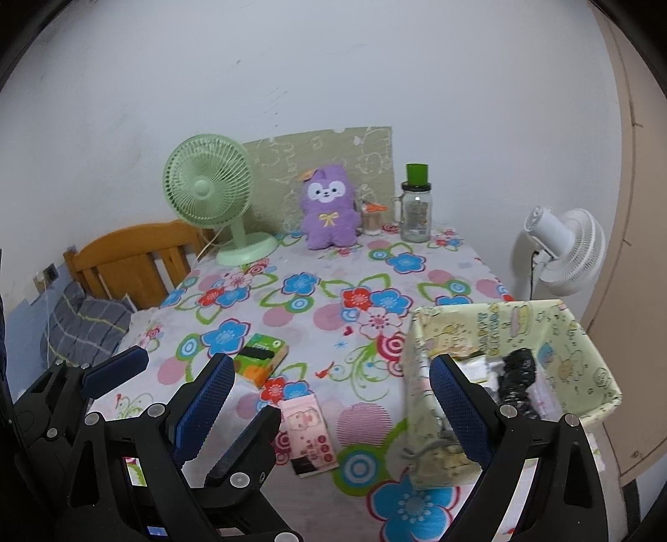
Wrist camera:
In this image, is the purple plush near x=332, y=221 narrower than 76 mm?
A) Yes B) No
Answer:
B) No
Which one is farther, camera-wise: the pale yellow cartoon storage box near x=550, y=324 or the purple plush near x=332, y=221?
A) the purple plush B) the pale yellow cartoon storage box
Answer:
A) the purple plush
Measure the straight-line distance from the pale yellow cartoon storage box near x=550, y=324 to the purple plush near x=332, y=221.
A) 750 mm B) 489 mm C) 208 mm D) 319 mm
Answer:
B) 489 mm
